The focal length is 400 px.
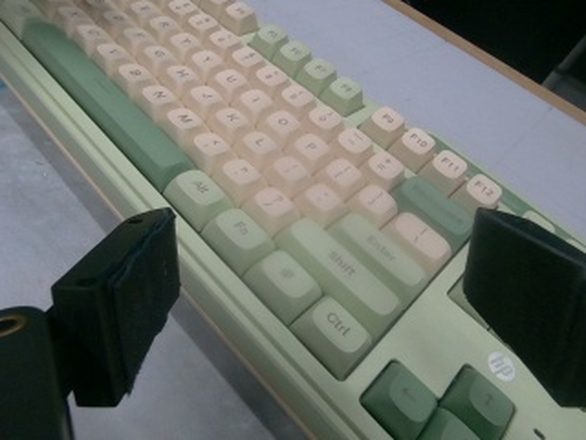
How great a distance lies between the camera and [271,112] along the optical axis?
19.1 centimetres

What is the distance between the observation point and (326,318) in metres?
0.128

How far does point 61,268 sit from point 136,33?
0.421 ft

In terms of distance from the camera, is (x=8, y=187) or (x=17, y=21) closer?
(x=8, y=187)

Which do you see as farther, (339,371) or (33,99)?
(33,99)

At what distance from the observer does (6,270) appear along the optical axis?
139 mm

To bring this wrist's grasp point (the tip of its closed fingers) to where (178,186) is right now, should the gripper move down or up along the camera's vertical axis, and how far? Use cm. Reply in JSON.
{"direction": "up", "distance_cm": 1.9}

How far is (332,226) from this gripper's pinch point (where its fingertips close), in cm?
4.5

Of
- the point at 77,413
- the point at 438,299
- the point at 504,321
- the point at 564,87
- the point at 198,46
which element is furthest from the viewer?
the point at 564,87

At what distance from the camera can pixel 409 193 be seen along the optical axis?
173 millimetres

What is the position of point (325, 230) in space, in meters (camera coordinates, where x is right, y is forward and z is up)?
(0.013, 0.157, -0.004)

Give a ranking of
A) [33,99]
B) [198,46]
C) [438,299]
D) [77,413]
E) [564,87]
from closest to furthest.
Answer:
[77,413]
[438,299]
[33,99]
[198,46]
[564,87]

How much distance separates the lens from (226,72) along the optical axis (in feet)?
0.655

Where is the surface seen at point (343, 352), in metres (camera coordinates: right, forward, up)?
(0.015, 0.123, -0.041)

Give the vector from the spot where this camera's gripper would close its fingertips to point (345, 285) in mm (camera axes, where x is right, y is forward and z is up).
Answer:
(10, 25, -16)

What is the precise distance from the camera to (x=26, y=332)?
0.198 ft

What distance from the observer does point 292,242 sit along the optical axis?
14.5 centimetres

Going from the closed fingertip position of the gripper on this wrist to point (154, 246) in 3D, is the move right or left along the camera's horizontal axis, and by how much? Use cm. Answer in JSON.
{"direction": "left", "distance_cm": 3.7}

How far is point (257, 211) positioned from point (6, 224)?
0.314 feet

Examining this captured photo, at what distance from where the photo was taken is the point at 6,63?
0.603 feet

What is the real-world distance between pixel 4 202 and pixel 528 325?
18.0 centimetres

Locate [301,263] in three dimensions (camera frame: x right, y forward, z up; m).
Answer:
(0.003, 0.144, -0.016)

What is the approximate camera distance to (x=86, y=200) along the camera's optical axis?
6.55 inches

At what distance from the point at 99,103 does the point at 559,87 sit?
1662 millimetres

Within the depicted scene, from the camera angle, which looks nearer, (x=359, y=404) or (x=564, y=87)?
(x=359, y=404)

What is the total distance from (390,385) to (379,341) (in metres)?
0.018

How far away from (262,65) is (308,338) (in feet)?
0.483
